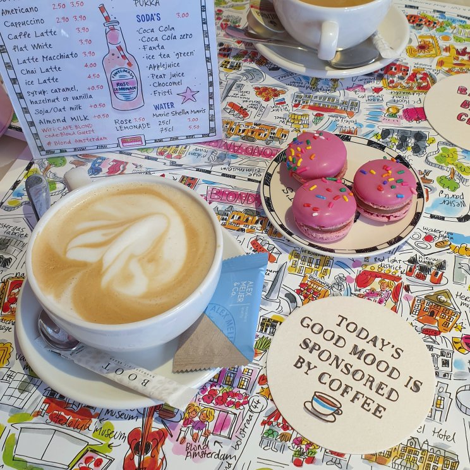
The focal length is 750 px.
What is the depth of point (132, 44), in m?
0.503
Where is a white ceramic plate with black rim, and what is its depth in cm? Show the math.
Pixel: (362, 225)
Opposite edges: (261, 194), (421, 215)
Size in pixels = √((421 − 261)² + (215 − 194)²) = 161 px
Physical size ≈ 10.9 cm
Distance = focal length × physical size / size in pixels = 750 × 10.9 / 161 = 50.8 cm
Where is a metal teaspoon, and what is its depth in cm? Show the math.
Pixel: (44, 319)
Opposite edges: (35, 174), (58, 350)
Size in pixels = √((58 − 35)² + (350 − 174)²) = 177 px
Physical size ≈ 10.4 cm
Distance = focal length × physical size / size in pixels = 750 × 10.4 / 177 = 44.1 cm
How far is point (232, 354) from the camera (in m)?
0.417
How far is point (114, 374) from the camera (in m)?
0.417
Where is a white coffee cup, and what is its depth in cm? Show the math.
Pixel: (139, 328)
Opposite edges: (30, 241), (202, 311)
Size in pixels = √((202 − 30)² + (311 − 241)²) = 186 px
Physical size ≈ 10.0 cm
Distance = focal length × physical size / size in pixels = 750 × 10.0 / 186 = 40.3 cm
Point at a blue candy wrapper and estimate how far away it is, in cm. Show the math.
Pixel: (226, 319)
Opposite edges: (198, 369), (261, 253)
Size in pixels = √((261 − 198)² + (369 − 253)²) = 132 px
Physical size ≈ 7.6 cm
Distance = focal length × physical size / size in pixels = 750 × 7.6 / 132 = 43.2 cm
